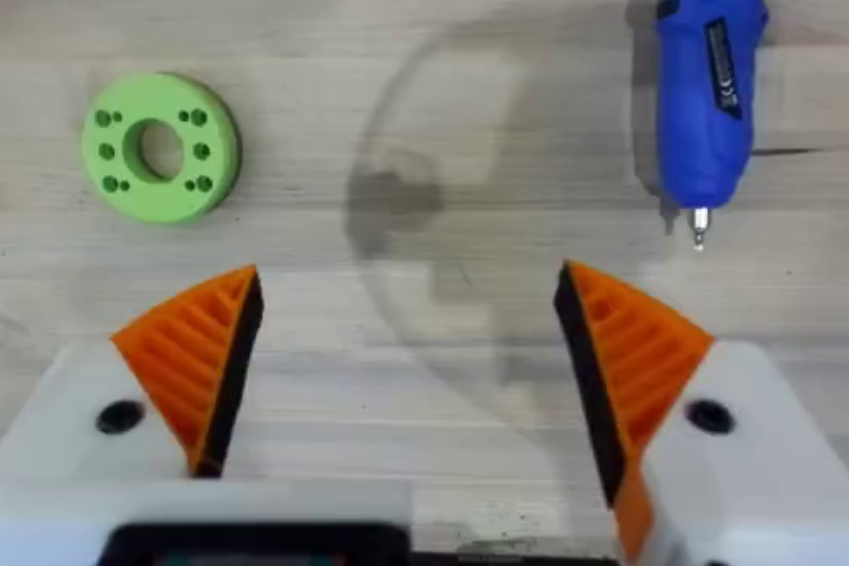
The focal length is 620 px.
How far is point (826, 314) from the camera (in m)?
0.375
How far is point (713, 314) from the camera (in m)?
0.380
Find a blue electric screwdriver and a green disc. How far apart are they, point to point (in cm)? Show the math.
Blue electric screwdriver: pixel (711, 10), depth ≈ 30.4 cm
Green disc: pixel (152, 96), depth ≈ 35.3 cm
Difference in the image plane ≈ 29.7 cm
Depth difference = 35.3 - 30.4 = 4.9 cm
Straight-line distance = √(difference in the image plane² + depth difference²) = √(29.7² + 4.9²) = 30.1 cm
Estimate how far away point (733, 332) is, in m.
0.382
